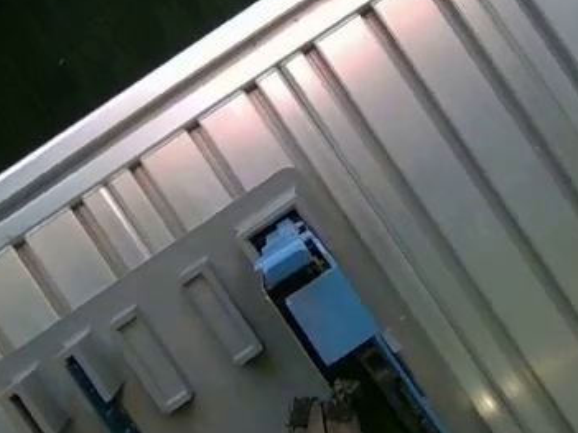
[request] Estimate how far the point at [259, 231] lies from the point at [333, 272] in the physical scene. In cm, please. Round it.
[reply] Approx. 12 cm.
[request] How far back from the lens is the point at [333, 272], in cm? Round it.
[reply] Approx. 22 cm.
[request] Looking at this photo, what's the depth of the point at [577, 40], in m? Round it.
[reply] Approx. 0.37 m.
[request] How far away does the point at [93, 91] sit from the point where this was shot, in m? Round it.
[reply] Approx. 1.16 m.
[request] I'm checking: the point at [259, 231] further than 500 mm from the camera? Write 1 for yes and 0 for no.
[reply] 0
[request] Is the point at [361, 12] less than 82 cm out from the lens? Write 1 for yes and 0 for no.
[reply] 1
